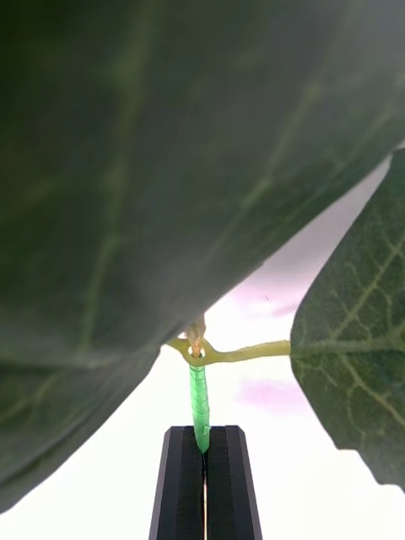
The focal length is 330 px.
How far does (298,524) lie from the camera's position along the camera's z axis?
14.8 cm

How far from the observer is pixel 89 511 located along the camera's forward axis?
0.164 metres
